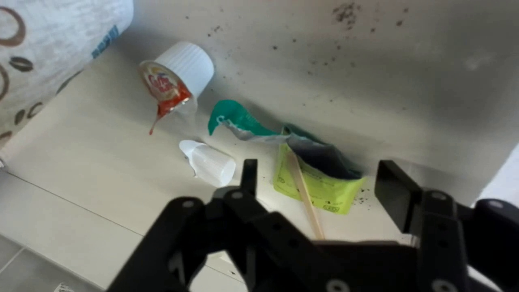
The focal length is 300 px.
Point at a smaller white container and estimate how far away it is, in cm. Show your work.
Position in the image: (212, 164)
Opposite edges: (181, 151), (232, 176)
Size in the image = √((232 − 181)² + (176 − 151)²) = 57 px
Physical size ≈ 4.5 cm
Depth = focal length × physical size / size in the image = 300 × 4.5 / 57 = 23.7 cm
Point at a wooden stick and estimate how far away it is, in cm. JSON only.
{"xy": [302, 182], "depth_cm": 19.4}
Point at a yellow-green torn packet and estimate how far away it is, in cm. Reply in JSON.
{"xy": [324, 190], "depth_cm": 19.2}
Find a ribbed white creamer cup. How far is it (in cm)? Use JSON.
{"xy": [189, 64], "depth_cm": 15.2}
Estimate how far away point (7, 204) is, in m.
0.580
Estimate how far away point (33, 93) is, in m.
0.121
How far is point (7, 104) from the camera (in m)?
0.111
